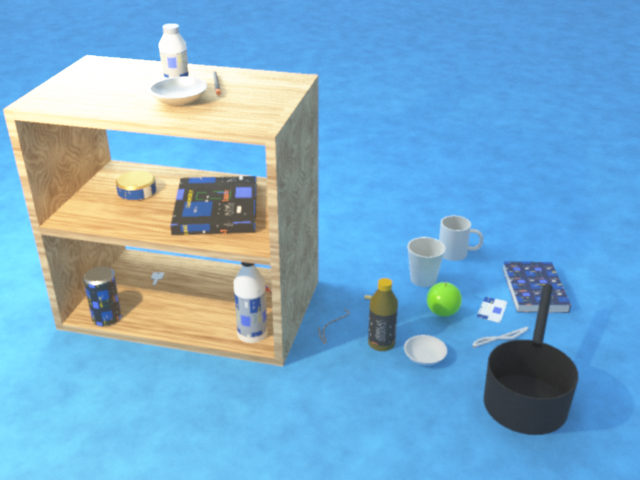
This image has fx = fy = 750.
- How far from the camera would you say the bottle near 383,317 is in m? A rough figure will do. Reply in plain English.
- It's 1.6 m away.
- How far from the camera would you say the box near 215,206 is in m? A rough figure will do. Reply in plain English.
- It's 1.6 m away.
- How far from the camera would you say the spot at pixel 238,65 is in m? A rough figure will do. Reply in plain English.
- It's 3.2 m away.
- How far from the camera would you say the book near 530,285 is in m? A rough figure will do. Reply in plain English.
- It's 1.8 m away.
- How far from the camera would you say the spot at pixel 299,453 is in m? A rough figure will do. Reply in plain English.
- It's 1.4 m away.
